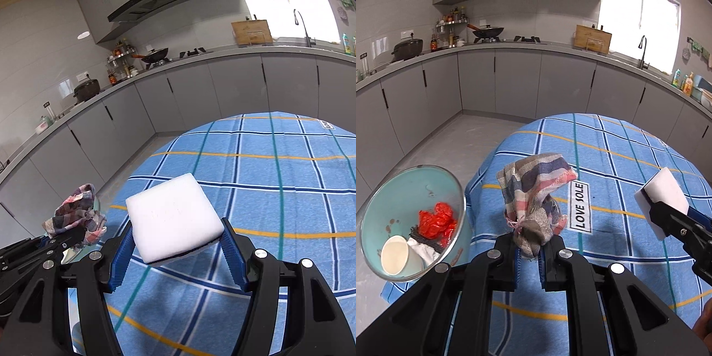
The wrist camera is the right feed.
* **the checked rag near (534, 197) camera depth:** 9.6 cm
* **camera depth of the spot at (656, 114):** 109.9 cm
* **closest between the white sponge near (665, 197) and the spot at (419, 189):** the white sponge near (665, 197)
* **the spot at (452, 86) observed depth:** 132.2 cm
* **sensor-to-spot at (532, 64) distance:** 114.7 cm
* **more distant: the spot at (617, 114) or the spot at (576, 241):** the spot at (617, 114)
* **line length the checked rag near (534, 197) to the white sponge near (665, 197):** 10.9 cm
